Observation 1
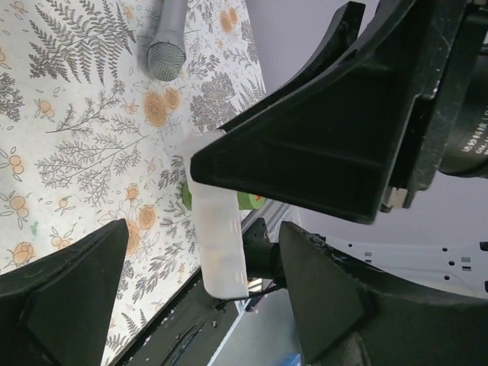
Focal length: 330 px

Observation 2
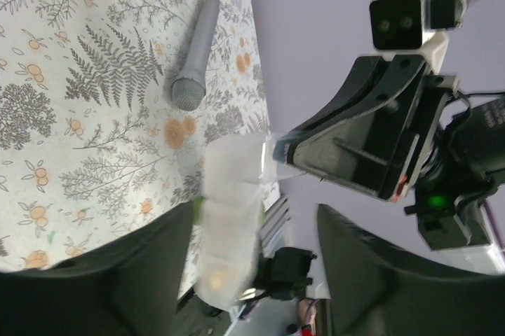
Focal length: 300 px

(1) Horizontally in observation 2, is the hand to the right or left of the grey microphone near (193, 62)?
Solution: right
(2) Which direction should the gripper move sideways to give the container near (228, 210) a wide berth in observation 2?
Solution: right
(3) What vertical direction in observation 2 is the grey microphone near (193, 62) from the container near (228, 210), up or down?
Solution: up
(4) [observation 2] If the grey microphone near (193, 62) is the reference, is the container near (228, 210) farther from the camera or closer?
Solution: closer
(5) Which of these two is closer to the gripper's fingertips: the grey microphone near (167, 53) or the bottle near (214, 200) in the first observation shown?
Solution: the bottle
